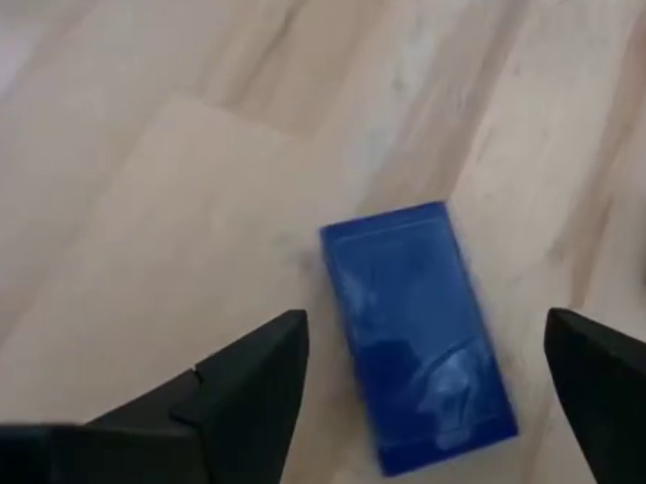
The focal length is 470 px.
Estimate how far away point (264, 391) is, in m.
0.077
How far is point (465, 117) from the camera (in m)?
0.148
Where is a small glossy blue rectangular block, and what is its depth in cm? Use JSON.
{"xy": [419, 337], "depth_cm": 10.9}
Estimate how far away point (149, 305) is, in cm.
12.2
